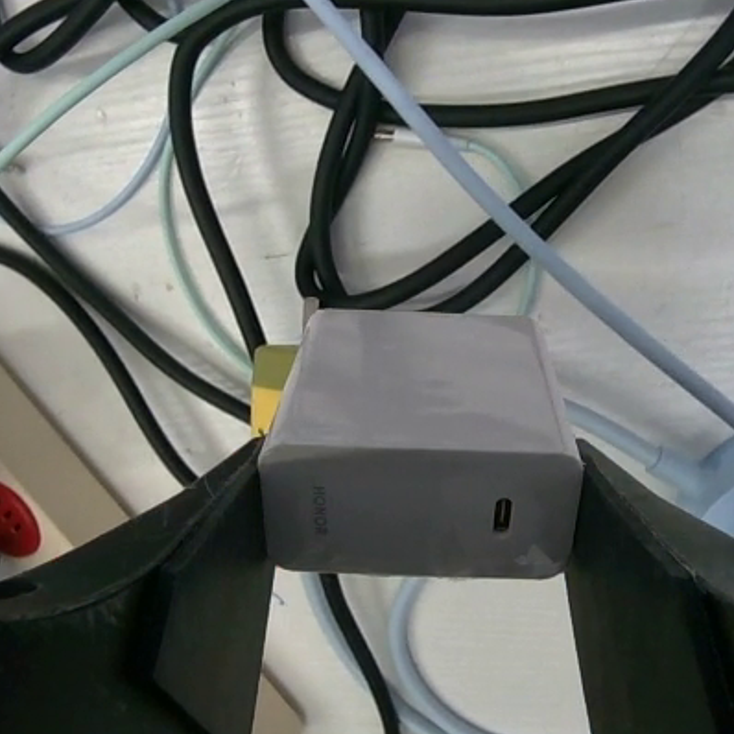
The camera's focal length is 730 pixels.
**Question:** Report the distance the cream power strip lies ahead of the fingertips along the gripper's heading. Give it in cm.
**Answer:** Roughly 7.5 cm

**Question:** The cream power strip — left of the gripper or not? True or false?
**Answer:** True

